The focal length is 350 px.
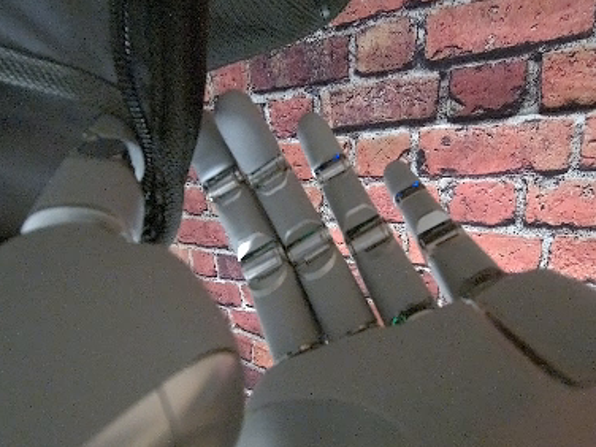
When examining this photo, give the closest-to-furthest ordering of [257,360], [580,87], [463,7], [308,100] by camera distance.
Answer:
[580,87] < [463,7] < [308,100] < [257,360]

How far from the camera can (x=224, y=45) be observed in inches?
12.26

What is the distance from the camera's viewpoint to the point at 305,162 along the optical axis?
0.607 metres

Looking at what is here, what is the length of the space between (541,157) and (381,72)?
23.4 centimetres

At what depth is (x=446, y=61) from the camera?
1.523ft

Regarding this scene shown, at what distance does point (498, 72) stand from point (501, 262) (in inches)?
9.07

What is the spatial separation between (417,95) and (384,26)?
0.100 meters

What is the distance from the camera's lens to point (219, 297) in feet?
2.762

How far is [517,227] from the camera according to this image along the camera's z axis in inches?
18.08

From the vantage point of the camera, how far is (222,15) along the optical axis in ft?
0.956

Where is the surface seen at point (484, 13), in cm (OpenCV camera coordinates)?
(22.8, -23.4, 43.3)

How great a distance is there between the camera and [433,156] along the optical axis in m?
0.491

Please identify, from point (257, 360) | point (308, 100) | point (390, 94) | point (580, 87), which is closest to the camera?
point (580, 87)

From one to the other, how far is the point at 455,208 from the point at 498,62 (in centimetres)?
17.5

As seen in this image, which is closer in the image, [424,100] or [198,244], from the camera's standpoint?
[424,100]

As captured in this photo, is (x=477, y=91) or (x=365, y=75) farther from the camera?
(x=365, y=75)

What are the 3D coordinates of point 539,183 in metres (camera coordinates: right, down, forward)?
(0.305, -0.046, 0.433)

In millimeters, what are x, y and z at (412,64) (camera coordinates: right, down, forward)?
(158, -198, 485)

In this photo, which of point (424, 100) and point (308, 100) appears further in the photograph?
point (308, 100)

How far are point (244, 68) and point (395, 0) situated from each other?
0.268 metres

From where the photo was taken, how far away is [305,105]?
58.1cm

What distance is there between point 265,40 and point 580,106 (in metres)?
0.365

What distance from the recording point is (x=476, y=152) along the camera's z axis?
462mm
